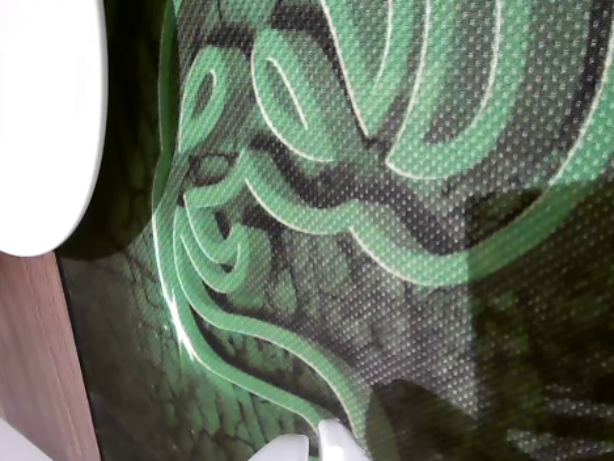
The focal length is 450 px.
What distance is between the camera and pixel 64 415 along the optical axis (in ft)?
0.88

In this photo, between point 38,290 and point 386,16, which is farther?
point 38,290

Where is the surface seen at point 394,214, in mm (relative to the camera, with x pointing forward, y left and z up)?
(111, -21, 4)

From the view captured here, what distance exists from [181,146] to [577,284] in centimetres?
11.0

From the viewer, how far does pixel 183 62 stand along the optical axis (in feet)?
0.43

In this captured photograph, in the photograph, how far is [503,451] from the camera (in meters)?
0.11

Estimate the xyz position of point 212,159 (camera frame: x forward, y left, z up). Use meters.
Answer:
(0.137, 0.028, 0.021)

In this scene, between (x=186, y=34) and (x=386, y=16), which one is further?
(x=186, y=34)

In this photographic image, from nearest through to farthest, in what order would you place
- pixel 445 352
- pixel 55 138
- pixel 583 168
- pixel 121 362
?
1. pixel 583 168
2. pixel 445 352
3. pixel 55 138
4. pixel 121 362

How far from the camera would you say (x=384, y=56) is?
102mm

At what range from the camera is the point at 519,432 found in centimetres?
11.0

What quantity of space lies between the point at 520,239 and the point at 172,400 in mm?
155

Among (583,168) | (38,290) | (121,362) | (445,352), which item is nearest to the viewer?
(583,168)

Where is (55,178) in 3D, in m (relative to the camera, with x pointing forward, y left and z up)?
(0.154, 0.088, 0.018)

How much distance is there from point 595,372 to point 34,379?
30.7cm

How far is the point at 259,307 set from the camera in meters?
0.14

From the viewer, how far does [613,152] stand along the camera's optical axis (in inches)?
3.38

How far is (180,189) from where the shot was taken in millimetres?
148

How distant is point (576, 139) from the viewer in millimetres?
88

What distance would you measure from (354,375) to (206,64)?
0.10 metres

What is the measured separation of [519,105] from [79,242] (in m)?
0.17

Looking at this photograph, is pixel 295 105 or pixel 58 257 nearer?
pixel 295 105
